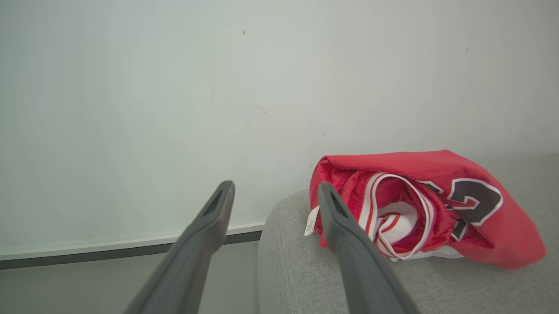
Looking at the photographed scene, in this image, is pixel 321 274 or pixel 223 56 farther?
pixel 223 56

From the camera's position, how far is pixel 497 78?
0.54 m

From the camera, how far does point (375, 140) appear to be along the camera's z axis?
58.7cm

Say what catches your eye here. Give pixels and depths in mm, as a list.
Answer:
- pale wall (218,87): 466 mm
- garment (436,205): 179 mm

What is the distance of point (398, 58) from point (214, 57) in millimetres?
419

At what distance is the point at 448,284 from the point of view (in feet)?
0.59

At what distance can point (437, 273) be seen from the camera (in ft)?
0.63

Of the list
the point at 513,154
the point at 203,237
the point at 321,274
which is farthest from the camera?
the point at 513,154

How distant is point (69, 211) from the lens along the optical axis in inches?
21.37

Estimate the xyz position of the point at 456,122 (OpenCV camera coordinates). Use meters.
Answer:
(0.509, -0.100, 0.591)

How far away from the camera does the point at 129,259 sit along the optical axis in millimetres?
626

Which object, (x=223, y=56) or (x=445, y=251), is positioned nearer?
(x=445, y=251)

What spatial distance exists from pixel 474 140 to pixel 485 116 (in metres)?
0.08

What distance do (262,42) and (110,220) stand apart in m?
0.61

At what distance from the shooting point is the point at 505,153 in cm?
67.1

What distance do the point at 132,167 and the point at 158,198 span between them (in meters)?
0.10

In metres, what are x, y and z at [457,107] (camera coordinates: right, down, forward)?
(0.491, -0.138, 0.568)

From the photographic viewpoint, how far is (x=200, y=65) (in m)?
0.44
